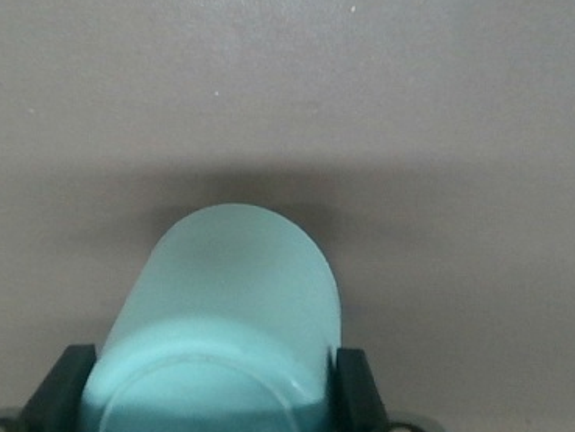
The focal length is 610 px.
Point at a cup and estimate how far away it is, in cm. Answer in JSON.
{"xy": [204, 417], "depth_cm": 12.6}
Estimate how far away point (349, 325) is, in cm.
22.6
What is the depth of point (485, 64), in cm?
21.2
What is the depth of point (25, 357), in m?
0.234
